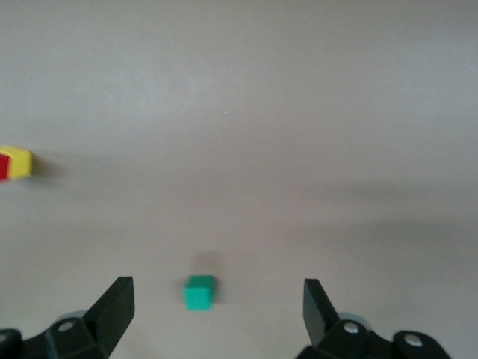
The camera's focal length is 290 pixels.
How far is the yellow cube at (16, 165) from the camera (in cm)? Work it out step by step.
Physical span ≈ 6.2 cm
Edges: (16, 147), (16, 179)
Span in the image = 179 − 147 = 32 px
Distance from the camera = focal length × physical span ÷ span in the image = 290 × 6.2 ÷ 32 = 56.2 cm
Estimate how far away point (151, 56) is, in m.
0.522
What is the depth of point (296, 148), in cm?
53.2
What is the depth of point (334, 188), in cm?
54.0
